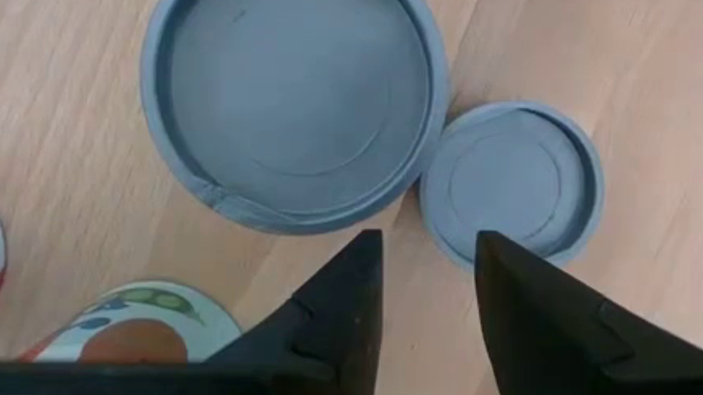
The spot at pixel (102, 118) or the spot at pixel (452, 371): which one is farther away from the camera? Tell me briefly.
The spot at pixel (452, 371) is farther.

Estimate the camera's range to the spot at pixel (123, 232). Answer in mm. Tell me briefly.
Its depth is about 174 millimeters.

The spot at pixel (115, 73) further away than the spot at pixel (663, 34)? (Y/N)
N

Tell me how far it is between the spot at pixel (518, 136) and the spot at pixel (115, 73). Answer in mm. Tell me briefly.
About 136 millimeters apart.

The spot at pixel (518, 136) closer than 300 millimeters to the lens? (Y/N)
Y

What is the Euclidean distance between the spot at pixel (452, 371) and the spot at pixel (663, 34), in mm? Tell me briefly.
Around 166 millimeters.

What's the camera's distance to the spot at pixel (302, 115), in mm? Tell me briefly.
About 118 millimeters from the camera.

